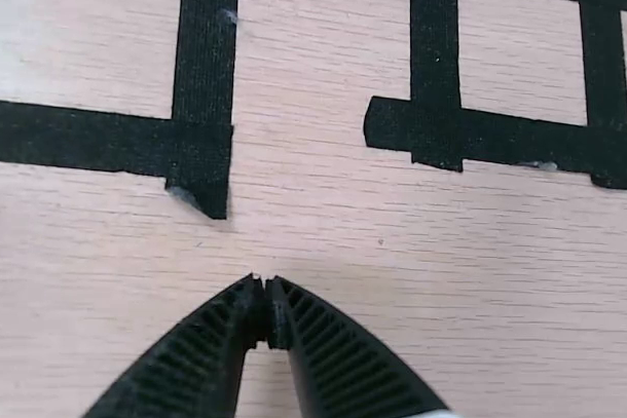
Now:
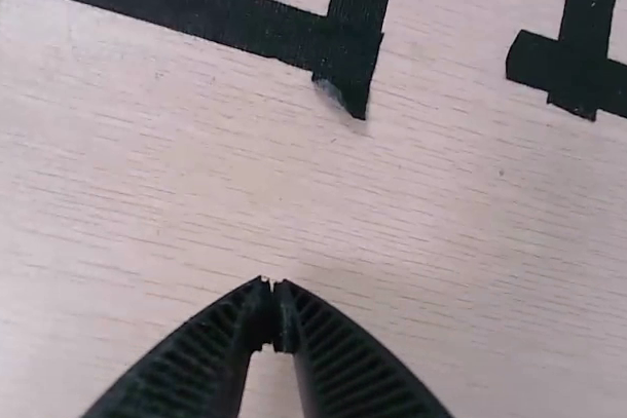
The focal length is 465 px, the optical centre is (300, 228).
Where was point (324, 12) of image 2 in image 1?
[168, 115]
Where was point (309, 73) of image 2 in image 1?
[162, 179]
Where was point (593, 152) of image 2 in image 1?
[467, 202]
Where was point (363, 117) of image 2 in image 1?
[223, 216]
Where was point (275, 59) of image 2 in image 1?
[123, 171]
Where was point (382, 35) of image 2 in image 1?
[233, 127]
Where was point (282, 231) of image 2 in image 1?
hidden
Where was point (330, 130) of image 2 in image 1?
[194, 234]
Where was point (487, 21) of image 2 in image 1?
[337, 94]
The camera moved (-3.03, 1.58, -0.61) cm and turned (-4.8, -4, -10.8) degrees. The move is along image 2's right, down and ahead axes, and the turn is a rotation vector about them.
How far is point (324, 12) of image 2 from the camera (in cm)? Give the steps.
Same point in image 1: (168, 115)
Lens distortion: small
Without the rotation = (168, 115) rotated by (4.8, 4, 10.8) degrees = (227, 55)
Shift in x = 227 - 324 = -97 px
Pixels from centre = 227 - 300 = -73 px
Depth = (focal length * move right - pixels from centre * move ahead) / shift = (465 * (-3.03) - (-73) * (-0.61)) / (-97) = (-1408.95 - 44.53) / (-97) = -1453.48 / (-97) = 15.0 cm
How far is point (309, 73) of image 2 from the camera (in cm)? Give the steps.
Same point in image 1: (162, 179)
Lens distortion: small
Without the rotation = (162, 179) rotated by (4.8, 4, 10.8) degrees = (210, 119)
Shift in x = 210 - 309 = -99 px
Pixels from centre = 210 - 300 = -90 px
Depth = (focal length * move right - pixels from centre * move ahead) / shift = (465 * (-3.03) - (-90) * (-0.61)) / (-99) = (-1408.95 - 54.9) / (-99) = -1463.85 / (-99) = 14.8 cm
